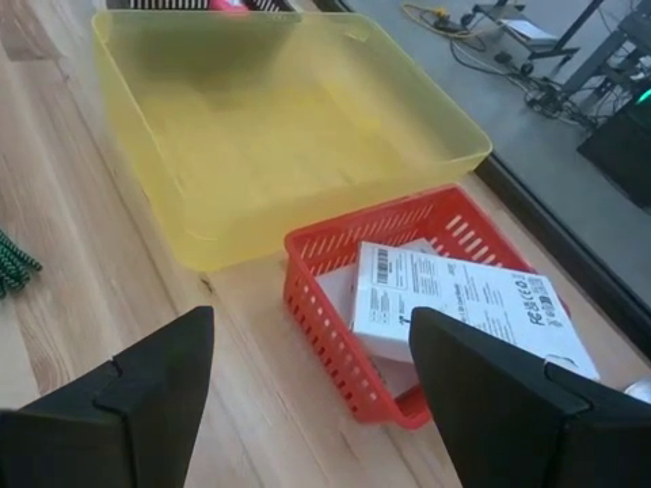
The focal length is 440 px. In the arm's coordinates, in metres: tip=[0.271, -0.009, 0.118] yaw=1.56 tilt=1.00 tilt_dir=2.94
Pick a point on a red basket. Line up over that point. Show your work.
Red basket: at (353, 344)
Going straight down, the gripper lands at: (210, 440)
Gap right in the image ≈ 0.057 m
Gap up in the image ≈ 0.037 m
Image right, in the arm's axes = (cos(yaw), sin(yaw)) = (cos(1.56), sin(1.56)) = (0.011, 1.000)
Image up, in the arm's axes = (-sin(yaw), cos(yaw)) = (-1.000, 0.011)
Move = gap right * image right + gap up * image up = 0.057 * (0.011, 1.000) + 0.037 * (-1.000, 0.011) = (-0.036, 0.057) m
New position = tip + move = (0.271, -0.009) + (-0.036, 0.057) = (0.235, 0.048) m
Distance to move = sqrt((-0.036)^2 + 0.057^2) = 0.067 m
Lined up to begin with (within 0.02 m)? 0.067 >= 0.02, so no
